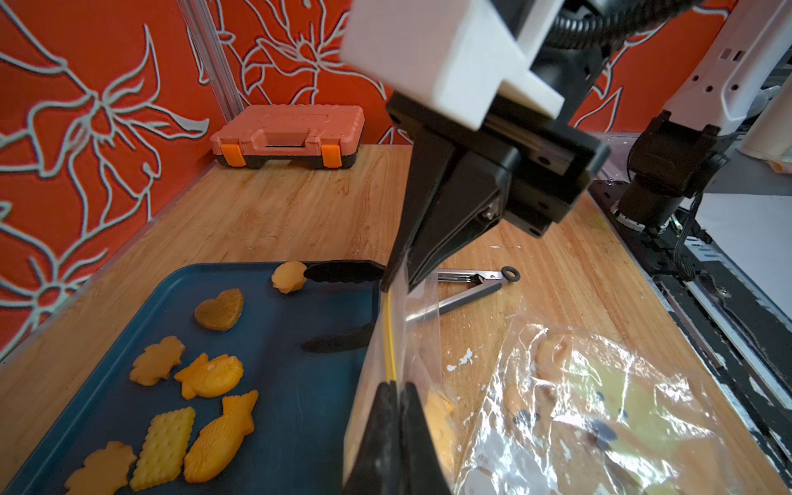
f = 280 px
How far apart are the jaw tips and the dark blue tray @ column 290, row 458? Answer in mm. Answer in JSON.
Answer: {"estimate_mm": 192}
